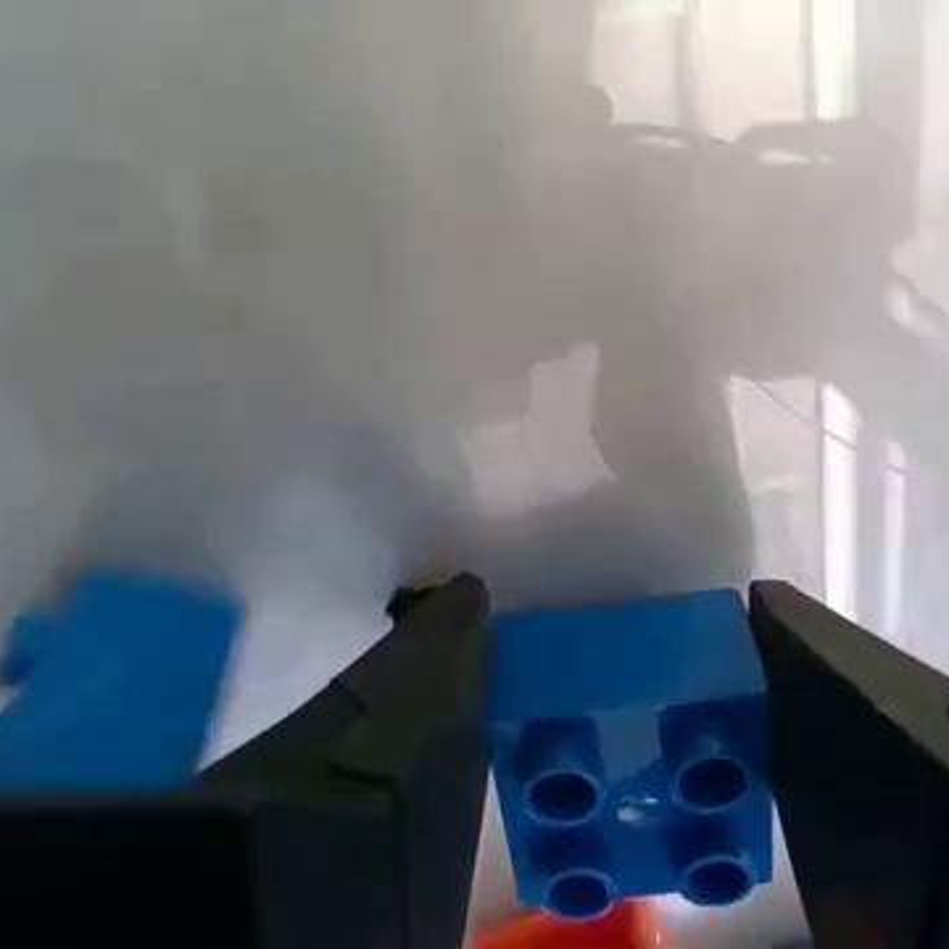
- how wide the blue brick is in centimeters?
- 2.9 cm
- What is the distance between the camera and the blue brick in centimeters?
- 8.8 cm
